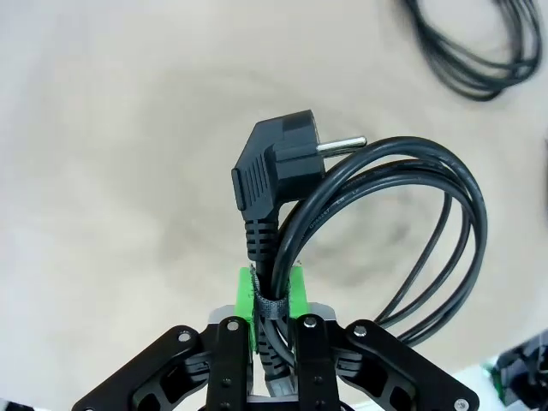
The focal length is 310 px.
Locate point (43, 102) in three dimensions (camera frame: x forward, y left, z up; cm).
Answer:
(17.4, 17.0, 8.0)

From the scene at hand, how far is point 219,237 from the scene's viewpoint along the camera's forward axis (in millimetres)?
222

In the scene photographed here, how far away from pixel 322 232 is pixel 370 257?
0.160ft

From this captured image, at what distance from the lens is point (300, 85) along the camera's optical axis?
19.4 centimetres

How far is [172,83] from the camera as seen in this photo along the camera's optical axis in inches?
7.25

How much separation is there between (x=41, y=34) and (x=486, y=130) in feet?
1.209

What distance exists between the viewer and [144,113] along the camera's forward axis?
7.41 inches

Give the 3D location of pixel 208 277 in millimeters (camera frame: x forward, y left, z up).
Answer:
(232, 50, -52)

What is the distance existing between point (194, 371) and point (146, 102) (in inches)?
6.54

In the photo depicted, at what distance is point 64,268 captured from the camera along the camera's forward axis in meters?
0.216

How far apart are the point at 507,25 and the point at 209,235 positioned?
32.5 centimetres

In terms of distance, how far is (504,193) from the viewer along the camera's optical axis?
0.239m

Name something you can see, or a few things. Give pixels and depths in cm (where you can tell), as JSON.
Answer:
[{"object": "thick black coiled cable", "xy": [321, 206]}, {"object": "angled plug", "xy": [274, 167], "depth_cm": 12.1}]

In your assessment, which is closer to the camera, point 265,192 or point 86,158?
point 265,192

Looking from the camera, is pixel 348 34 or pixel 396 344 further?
pixel 348 34

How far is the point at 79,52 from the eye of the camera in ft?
0.548

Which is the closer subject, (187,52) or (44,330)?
(187,52)

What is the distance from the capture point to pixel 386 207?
0.229 metres
